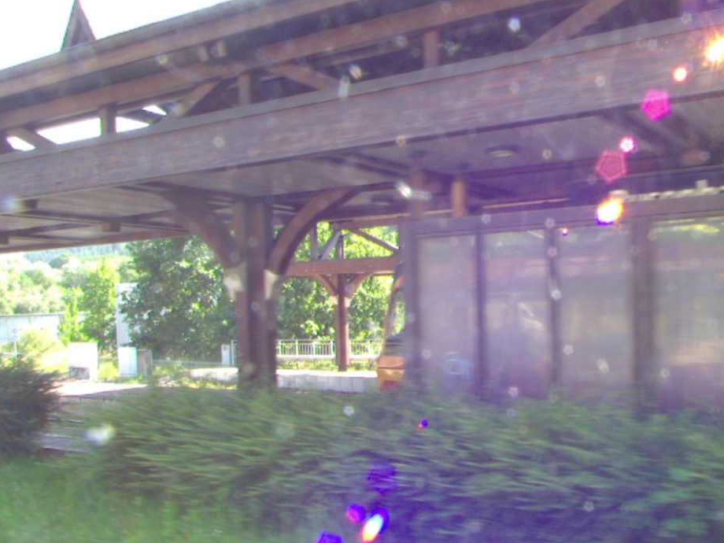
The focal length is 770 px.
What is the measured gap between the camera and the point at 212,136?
6551 millimetres

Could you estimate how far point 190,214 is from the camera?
333 inches

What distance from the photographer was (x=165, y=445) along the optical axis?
5768mm

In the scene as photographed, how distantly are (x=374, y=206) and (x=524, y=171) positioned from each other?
103 inches

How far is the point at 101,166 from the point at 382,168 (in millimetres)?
2619

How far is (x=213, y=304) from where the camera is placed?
40320 mm

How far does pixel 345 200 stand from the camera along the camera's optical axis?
27.3 feet

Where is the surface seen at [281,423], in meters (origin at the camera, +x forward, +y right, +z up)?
(5.25, -0.52, -0.98)

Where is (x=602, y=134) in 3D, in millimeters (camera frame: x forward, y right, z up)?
(5482, 1750, 967)

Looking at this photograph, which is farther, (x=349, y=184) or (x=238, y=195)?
(x=238, y=195)

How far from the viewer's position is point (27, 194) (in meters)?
8.12

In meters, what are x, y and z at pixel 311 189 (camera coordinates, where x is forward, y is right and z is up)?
(8.16, -0.48, 0.80)

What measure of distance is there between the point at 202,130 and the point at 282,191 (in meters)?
1.77

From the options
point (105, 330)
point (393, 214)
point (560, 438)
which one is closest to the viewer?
point (560, 438)

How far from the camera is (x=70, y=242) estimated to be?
13.3 meters

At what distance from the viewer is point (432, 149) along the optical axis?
6.05 meters

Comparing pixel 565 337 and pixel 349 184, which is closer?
pixel 565 337

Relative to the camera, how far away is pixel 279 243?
9.08 metres

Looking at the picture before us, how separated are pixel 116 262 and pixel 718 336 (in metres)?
73.7

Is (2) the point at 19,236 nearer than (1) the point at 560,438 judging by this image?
No

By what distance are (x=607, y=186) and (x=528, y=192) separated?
6.57 feet

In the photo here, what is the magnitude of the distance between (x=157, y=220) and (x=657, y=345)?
748 centimetres

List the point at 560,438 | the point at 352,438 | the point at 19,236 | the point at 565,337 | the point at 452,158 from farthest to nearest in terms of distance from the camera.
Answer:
1. the point at 19,236
2. the point at 452,158
3. the point at 565,337
4. the point at 352,438
5. the point at 560,438
